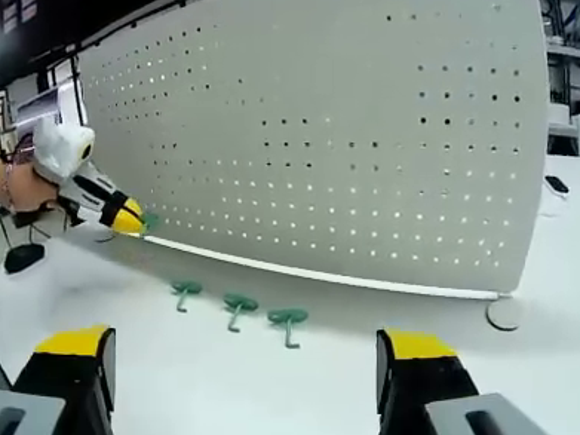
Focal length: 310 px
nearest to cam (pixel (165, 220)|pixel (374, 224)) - pixel (374, 224)
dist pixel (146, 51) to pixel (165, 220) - 28.3 centimetres
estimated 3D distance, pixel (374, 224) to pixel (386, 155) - 8.3 centimetres
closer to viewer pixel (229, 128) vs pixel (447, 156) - pixel (447, 156)
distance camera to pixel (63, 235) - 58.9 centimetres
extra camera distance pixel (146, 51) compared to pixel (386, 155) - 6.3 centimetres
